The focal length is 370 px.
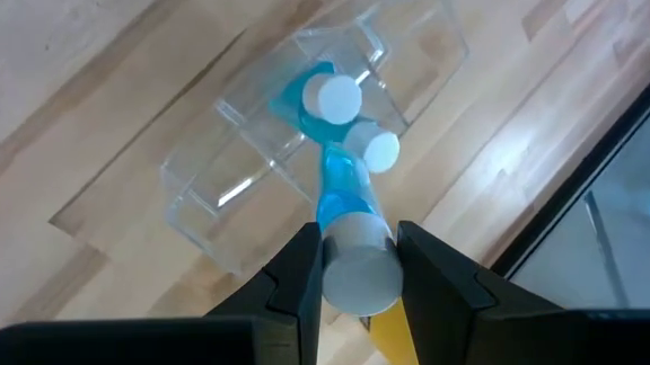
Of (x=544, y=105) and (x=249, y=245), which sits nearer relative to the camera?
(x=249, y=245)

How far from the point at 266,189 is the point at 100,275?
12.2cm

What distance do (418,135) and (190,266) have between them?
209 millimetres

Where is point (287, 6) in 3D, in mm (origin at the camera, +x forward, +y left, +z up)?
(237, 24, 114)

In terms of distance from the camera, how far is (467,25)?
0.982 feet

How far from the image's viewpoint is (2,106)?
194 millimetres

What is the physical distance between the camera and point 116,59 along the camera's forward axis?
0.208 meters

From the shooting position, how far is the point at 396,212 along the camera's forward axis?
334 millimetres

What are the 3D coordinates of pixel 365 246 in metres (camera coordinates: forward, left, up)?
(0.097, -0.011, -0.017)

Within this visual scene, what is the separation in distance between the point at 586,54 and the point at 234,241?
0.393m

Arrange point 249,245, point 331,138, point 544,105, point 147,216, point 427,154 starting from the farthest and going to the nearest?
1. point 544,105
2. point 427,154
3. point 249,245
4. point 147,216
5. point 331,138

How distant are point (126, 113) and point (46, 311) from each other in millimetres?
138

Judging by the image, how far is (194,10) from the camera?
21.6 cm

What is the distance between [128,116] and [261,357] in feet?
0.726

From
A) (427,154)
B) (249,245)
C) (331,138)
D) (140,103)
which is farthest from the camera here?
(427,154)

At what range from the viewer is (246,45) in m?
0.234

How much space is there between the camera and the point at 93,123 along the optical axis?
0.213 metres

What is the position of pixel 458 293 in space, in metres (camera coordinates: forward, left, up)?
(0.066, -0.024, -0.020)

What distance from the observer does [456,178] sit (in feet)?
1.152

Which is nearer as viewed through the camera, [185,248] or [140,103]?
[140,103]

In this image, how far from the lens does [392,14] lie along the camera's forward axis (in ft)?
0.881

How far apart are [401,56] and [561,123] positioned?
22.6 cm

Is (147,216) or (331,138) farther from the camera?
(147,216)
